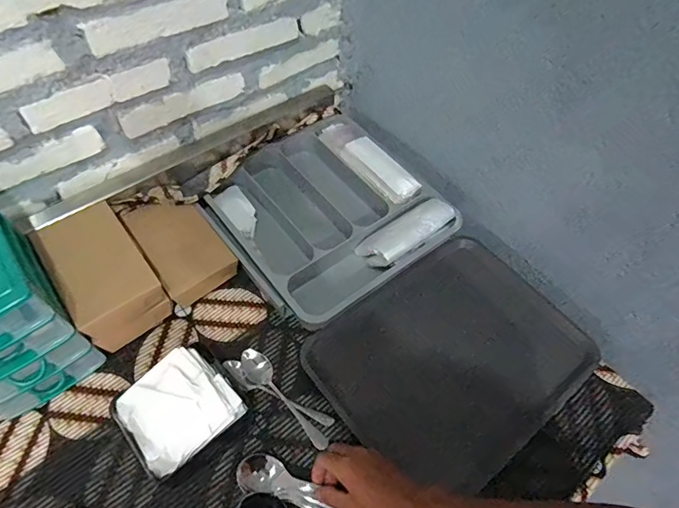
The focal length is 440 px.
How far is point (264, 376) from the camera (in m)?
0.57
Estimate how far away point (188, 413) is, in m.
0.48
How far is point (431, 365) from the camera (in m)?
0.62
